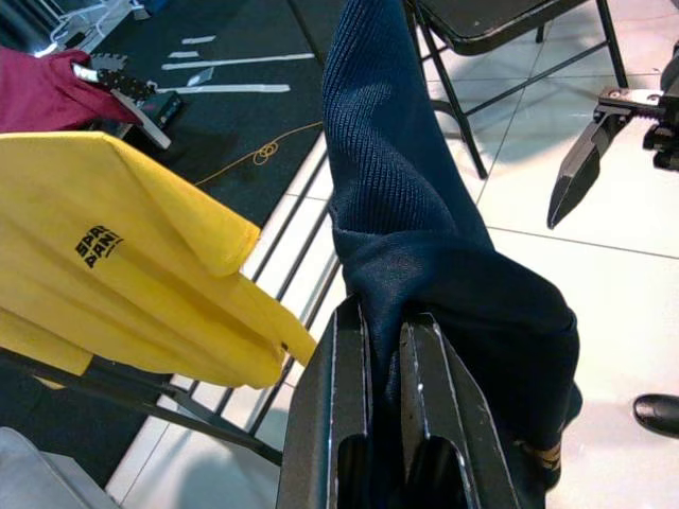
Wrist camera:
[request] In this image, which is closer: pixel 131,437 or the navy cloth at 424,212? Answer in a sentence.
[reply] The navy cloth at 424,212 sits closer.
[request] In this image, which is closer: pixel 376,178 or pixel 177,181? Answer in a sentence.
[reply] Pixel 376,178 sits closer.
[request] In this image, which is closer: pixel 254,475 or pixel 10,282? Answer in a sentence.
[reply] Pixel 10,282 sits closer.
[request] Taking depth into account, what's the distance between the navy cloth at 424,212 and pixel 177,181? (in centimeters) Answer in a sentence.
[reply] My estimate is 36.6cm.
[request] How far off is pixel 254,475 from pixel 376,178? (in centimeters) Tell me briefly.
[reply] Best guess: 103.1cm.
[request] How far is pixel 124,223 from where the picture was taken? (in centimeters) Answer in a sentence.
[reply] It's 44.4cm away.
